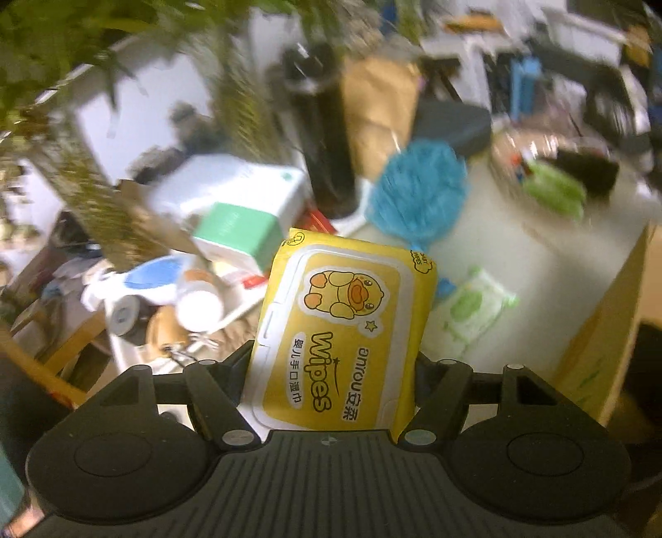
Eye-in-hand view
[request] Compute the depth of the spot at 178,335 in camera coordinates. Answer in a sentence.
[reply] It's roughly 30.6cm from the lens.
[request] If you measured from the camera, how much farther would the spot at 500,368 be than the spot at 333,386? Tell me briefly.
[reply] 14.8cm more distance.
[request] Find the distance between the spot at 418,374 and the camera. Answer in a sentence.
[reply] The camera is 11.0cm from the spot at 418,374.
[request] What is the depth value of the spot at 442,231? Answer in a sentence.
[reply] It's about 34.9cm away.
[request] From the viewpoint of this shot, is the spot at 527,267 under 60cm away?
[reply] Yes
